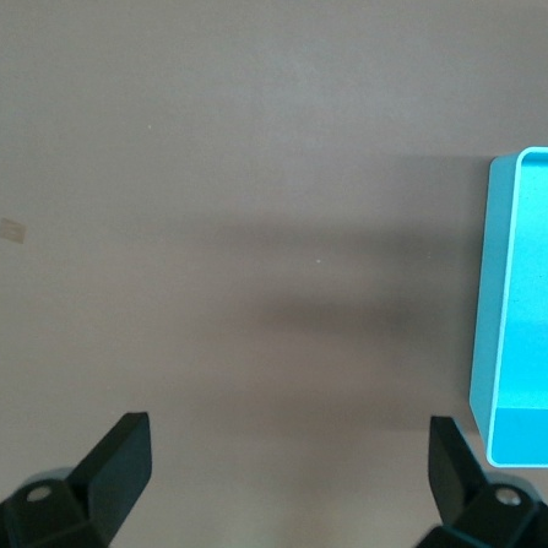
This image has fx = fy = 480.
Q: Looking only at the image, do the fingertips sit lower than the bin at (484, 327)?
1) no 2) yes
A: 2
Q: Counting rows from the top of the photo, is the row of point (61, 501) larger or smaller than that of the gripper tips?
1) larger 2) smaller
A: 1
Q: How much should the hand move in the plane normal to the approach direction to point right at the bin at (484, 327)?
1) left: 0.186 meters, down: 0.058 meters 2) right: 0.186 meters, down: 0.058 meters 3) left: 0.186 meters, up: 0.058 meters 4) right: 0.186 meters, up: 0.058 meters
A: 2
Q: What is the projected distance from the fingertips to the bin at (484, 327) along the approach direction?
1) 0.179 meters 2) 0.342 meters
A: 2
